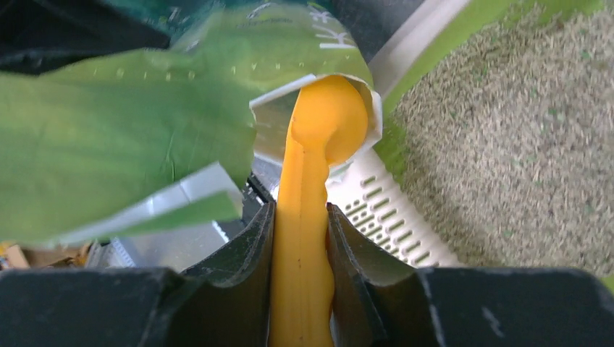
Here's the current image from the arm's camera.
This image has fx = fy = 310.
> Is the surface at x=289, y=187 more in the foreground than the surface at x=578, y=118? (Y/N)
Y
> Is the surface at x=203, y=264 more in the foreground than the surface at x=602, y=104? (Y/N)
Y
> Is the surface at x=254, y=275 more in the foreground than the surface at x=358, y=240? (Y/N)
Y
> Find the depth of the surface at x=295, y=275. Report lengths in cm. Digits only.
10.4
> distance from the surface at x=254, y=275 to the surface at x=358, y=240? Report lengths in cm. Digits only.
3.7
